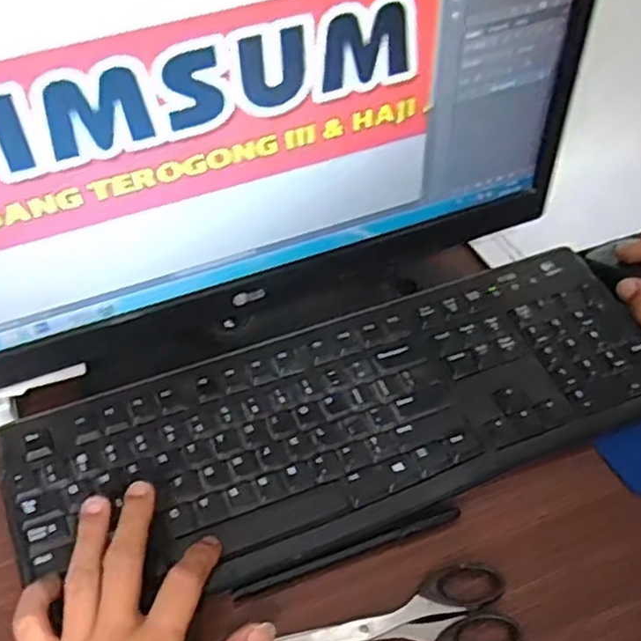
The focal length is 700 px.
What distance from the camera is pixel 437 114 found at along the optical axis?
42.9cm

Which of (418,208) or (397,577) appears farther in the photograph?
(418,208)

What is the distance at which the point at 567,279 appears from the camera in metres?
0.537

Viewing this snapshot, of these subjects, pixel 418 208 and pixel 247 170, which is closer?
pixel 247 170

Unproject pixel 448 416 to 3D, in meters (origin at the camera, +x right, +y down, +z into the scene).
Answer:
(0.084, 0.065, 0.456)

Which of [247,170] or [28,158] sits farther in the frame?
[247,170]

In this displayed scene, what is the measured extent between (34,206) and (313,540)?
0.237 m

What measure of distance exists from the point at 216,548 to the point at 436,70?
11.37 inches

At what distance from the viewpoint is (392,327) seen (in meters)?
0.500

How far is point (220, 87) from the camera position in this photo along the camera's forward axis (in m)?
0.363

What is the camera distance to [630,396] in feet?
1.551

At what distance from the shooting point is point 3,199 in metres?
0.347

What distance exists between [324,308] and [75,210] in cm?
27.9

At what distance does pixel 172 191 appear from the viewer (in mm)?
384

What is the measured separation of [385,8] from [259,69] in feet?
0.226

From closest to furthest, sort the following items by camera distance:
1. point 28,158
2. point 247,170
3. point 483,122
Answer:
point 28,158 → point 247,170 → point 483,122

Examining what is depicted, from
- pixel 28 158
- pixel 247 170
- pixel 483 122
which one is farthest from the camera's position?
pixel 483 122

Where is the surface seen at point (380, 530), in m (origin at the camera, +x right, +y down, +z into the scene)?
(0.037, 0.129, 0.413)

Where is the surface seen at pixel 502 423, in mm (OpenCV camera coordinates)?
(118, 69, 454)

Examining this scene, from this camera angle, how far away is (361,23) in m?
0.375

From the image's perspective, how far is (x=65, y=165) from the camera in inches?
13.81

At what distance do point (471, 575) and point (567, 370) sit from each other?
0.547 ft

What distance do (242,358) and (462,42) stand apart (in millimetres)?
225
